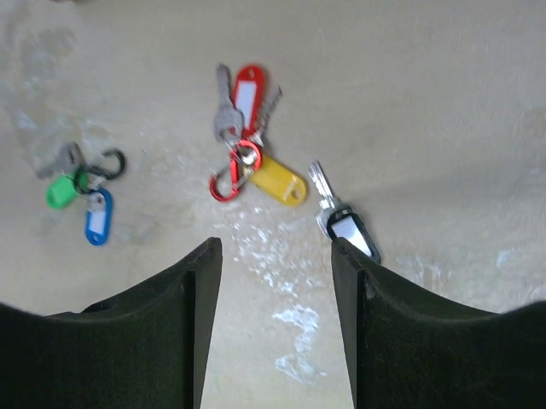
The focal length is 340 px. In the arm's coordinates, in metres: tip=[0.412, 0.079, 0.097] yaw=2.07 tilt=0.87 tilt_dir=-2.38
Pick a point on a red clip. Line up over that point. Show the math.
Red clip: at (235, 159)
Going straight down, the gripper lands at: (313, 224)
Error right in the picture ≈ -0.053 m
Error up in the picture ≈ 0.045 m
Picture right, in the arm's axes = (cos(yaw), sin(yaw)) = (cos(2.07), sin(2.07)) = (-0.479, 0.878)
Picture up, in the arm's axes = (-sin(yaw), cos(yaw)) = (-0.878, -0.479)
Move = error right · picture right + error up · picture up = -0.053 · (-0.479, 0.878) + 0.045 · (-0.878, -0.479) = (-0.014, -0.068) m
New position = tip + move = (0.412, 0.079) + (-0.014, -0.068) = (0.398, 0.011) m
Length of the move = √((-0.014)² + (-0.068)²) = 0.069 m
Lined up to begin with (within 0.02 m)? 0.069 ≥ 0.02, so no
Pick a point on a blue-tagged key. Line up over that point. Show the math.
Blue-tagged key: at (99, 200)
Going straight down, the gripper lands at: (313, 224)
Error right in the picture ≈ -0.175 m
Error up in the picture ≈ 0.016 m
Picture right, in the arm's axes = (cos(yaw), sin(yaw)) = (cos(2.07), sin(2.07)) = (-0.479, 0.878)
Picture up, in the arm's axes = (-sin(yaw), cos(yaw)) = (-0.878, -0.479)
Move = error right · picture right + error up · picture up = -0.175 · (-0.479, 0.878) + 0.016 · (-0.878, -0.479) = (0.070, -0.161) m
New position = tip + move = (0.412, 0.079) + (0.070, -0.161) = (0.482, -0.082) m
Length of the move = √(0.070² + (-0.161)²) = 0.176 m
Lined up to begin with (within 0.02 m)? 0.176 ≥ 0.02, so no
